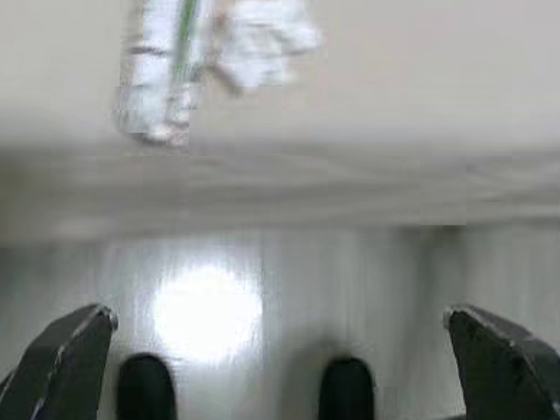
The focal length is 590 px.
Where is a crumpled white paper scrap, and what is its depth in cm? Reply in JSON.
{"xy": [264, 36], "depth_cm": 27.5}
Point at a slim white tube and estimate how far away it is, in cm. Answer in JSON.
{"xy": [171, 16], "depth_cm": 27.1}
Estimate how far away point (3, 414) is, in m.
0.08
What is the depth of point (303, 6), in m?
0.28
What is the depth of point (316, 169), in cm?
33.1
